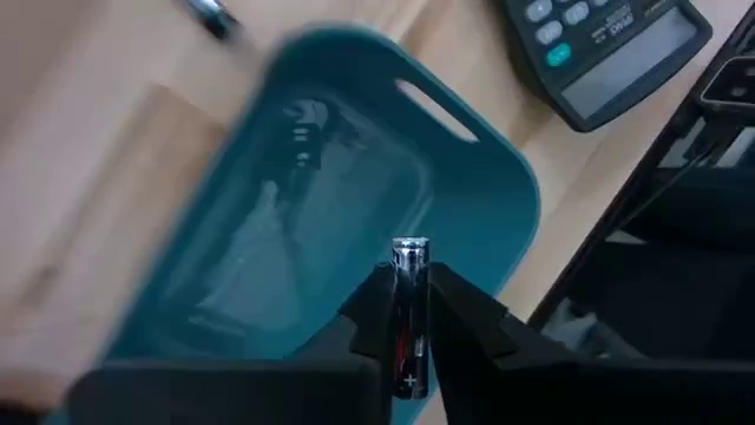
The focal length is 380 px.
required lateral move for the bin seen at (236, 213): Left.
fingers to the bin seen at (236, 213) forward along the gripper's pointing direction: 102 millimeters.
